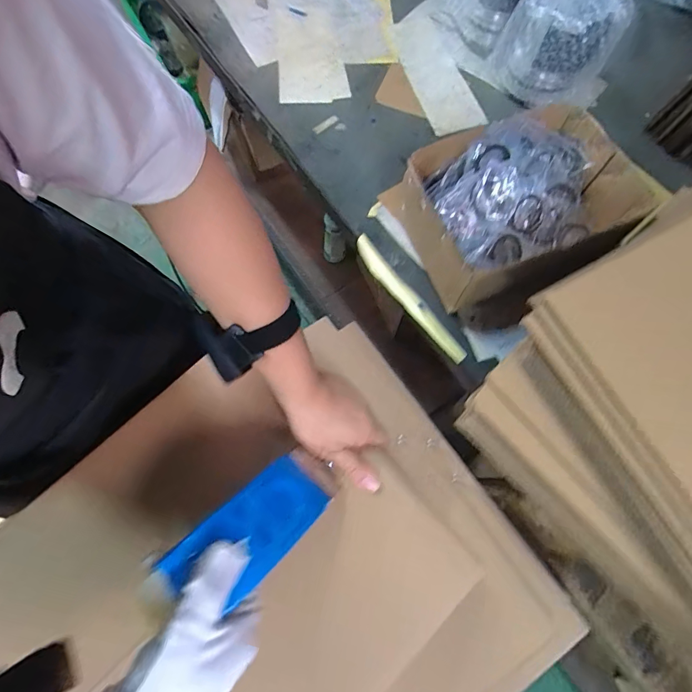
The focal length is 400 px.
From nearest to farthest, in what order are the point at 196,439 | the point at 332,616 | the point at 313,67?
the point at 332,616, the point at 196,439, the point at 313,67

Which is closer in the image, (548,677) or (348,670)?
(348,670)

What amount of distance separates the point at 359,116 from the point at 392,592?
557mm

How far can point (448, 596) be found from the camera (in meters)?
0.355

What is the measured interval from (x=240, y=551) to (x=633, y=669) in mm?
611

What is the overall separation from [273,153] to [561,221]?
55.8 centimetres

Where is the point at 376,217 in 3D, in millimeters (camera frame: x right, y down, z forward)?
(37, -158, 489)

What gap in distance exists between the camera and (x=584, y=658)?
0.864 m

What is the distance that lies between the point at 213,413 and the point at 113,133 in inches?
11.07

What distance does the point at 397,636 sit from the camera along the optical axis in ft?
1.146

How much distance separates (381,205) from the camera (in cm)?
49.1

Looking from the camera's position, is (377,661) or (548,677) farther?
(548,677)

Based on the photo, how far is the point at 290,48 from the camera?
575 mm

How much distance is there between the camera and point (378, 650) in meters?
0.347

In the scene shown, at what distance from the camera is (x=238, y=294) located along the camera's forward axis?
0.308m

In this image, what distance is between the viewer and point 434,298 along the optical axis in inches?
17.81

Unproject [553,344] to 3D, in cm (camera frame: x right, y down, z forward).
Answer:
(15.3, -0.1, 29.9)

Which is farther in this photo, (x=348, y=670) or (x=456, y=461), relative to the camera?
(x=456, y=461)

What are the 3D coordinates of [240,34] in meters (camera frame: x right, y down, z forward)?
(-0.155, -0.458, 0.576)

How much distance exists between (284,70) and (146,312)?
0.398 metres

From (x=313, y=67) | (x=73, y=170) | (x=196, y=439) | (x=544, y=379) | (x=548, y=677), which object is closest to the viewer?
(x=73, y=170)

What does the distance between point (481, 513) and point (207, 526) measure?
391 millimetres

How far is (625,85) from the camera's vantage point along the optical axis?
65.4 cm
